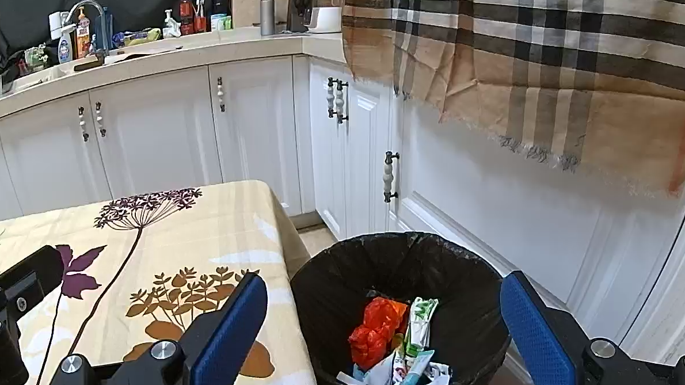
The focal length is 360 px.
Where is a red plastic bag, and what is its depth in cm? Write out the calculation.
Position in the image: (372, 336)
Edges: (358, 326), (391, 340)
Size in the image = √((391 - 358)² + (340 - 326)²) = 36 px
True size ≈ 4.5 cm
Distance from the camera = focal length × true size / size in the image = 360 × 4.5 / 36 = 45.0 cm
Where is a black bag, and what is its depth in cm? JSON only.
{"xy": [400, 266], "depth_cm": 51.8}
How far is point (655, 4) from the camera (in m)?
0.21
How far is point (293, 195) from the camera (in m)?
1.38
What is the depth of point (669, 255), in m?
0.28
